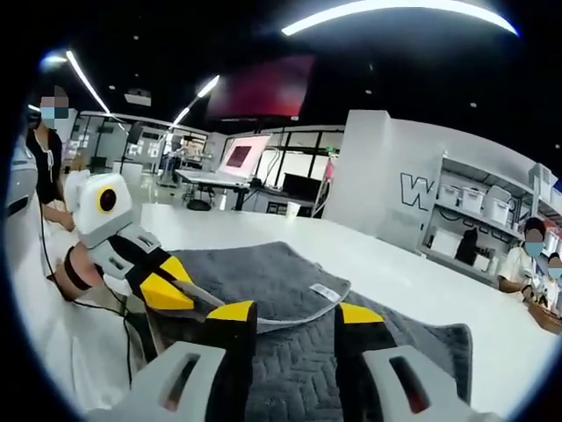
The surface at (194,248) and the surface at (149,260) are 0.21 meters apart.
The camera's distance to the surface at (296,198) is greater than its distance to the surface at (389,269) by 2.40 meters.
Relative to the camera, the surface at (371,263) sits at a depth of 0.55 meters.
Between the surface at (149,260) and the surface at (194,248), the more distant from the lens is the surface at (194,248).
The camera depth at the surface at (385,158) is 2.45 meters.
The surface at (169,258) appears at a camera distance of 0.15 meters.
The surface at (385,158) lies at a distance from the surface at (389,269) of about 2.46 meters.
The 3D distance between the surface at (371,263) and the surface at (169,258) comes to 0.57 meters.
